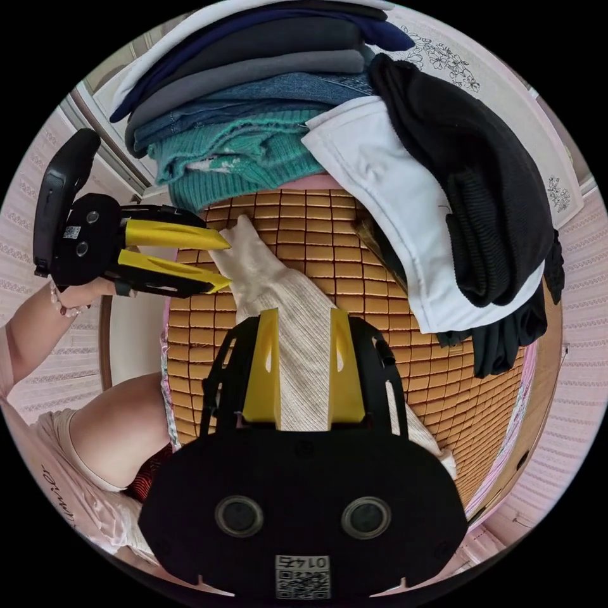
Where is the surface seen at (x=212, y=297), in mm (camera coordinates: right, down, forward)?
(-118, -17, 208)

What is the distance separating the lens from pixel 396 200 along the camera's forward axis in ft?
0.392

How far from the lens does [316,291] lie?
0.211 m

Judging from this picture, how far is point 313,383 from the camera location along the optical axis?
19.7 centimetres

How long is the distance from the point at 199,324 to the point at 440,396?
36.0cm

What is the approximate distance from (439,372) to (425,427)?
0.088 m

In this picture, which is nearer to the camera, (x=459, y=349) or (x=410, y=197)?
(x=410, y=197)

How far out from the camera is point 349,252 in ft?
0.726

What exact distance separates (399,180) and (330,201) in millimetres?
144

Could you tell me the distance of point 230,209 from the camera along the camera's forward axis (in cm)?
22.3

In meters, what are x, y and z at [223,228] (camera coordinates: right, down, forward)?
(-0.114, -0.115, 0.220)

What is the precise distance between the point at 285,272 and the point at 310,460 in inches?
7.68

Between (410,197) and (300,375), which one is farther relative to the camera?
(300,375)

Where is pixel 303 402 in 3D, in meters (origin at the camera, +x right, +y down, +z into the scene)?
(-0.002, 0.108, 0.193)

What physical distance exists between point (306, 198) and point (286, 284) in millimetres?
136

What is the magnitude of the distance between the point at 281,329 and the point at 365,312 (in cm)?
10.5

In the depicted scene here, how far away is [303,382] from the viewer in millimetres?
197

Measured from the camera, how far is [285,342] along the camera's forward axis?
8.05 inches

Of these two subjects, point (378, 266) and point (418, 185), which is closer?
point (418, 185)

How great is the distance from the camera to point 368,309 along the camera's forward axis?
213 mm

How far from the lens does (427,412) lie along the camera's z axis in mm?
203
